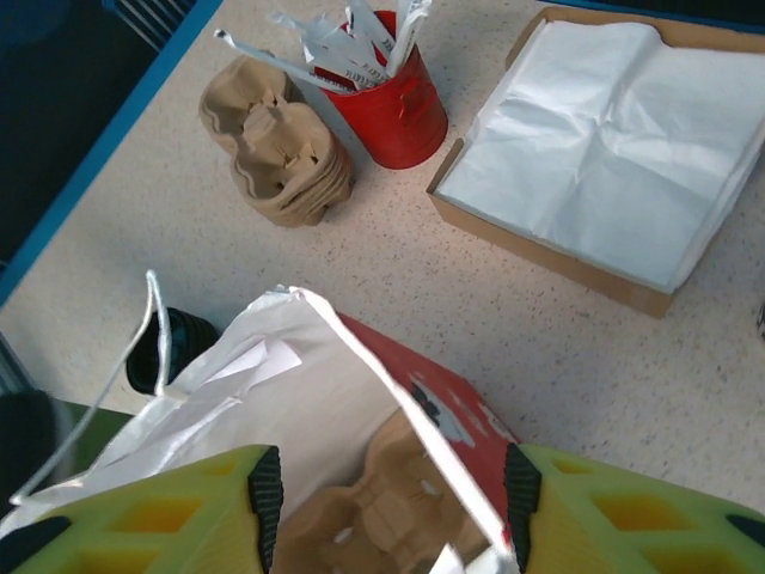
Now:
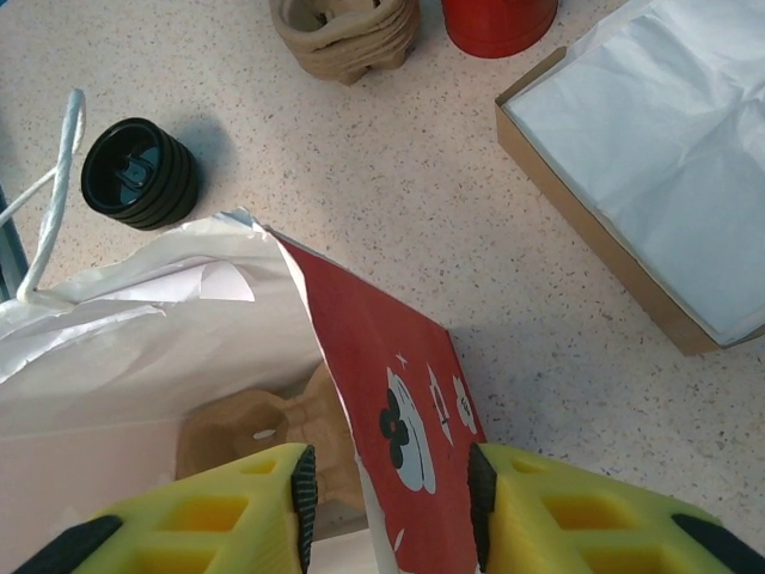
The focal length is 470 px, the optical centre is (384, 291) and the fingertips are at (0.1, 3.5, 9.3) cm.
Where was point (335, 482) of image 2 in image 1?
[418, 544]
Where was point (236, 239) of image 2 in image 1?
[280, 308]
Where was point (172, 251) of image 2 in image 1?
[241, 333]
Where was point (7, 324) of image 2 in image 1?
[147, 426]
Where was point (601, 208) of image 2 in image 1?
[536, 233]
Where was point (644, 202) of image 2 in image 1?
[564, 216]
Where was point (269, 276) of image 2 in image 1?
[309, 346]
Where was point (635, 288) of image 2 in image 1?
[593, 283]
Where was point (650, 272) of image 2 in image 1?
[593, 262]
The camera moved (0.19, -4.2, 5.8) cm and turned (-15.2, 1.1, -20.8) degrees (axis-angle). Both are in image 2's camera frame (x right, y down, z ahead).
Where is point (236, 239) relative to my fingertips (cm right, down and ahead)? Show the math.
Match in image 1: (280, 308)
Lens distortion: small
With the camera's turn undone = (280, 308) rotated by (15.2, -1.1, 20.8) degrees = (291, 142)
Shift in y = 142 - 239 = -97 px
Pixels from centre = 142 - 291 = -149 px
Depth = (focal length · move down - pixels from centre · move ahead) / shift = (470 · (-4.2) - (-149) · 5.8) / (-97) = (-1974 - (-864.2)) / (-97) = -1109.8 / (-97) = 11.4 cm
Right of the camera = (x - centre x) · depth / focal length = (236 - 384) · 11.4 / 470 = -3.6 cm
Down from the camera = (y - centre y) · depth / focal length = (239 - 291) · 11.4 / 470 = -1.3 cm
Offset = (right, down, depth) - fingertips = (-3.6, -1.3, 11.4) - (0.1, 3.5, 9.3) = (-3.7, -4.8, 2.1) cm
Between the fingers? no
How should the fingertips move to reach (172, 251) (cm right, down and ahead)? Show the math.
Match in image 1: (241, 333)
Lens distortion: small
With the camera's turn undone = (241, 333) rotated by (15.2, -1.1, 20.8) degrees = (244, 152)
Shift in y = 152 - 251 = -99 px
Pixels from centre = 152 - 291 = -139 px
Depth = (focal length · move down - pixels from centre · move ahead) / shift = (470 · (-4.2) - (-139) · 5.8) / (-99) = (-1974 - (-806.2)) / (-99) = -1167.8 / (-99) = 11.8 cm
Right of the camera = (x - centre x) · depth / focal length = (172 - 384) · 11.8 / 470 = -5.3 cm
Down from the camera = (y - centre y) · depth / focal length = (251 - 291) · 11.8 / 470 = -1.0 cm
Offset = (right, down, depth) - fingertips = (-5.3, -1.0, 11.8) - (0.1, 3.5, 9.3) = (-5.4, -4.5, 2.5) cm
Between the fingers? no
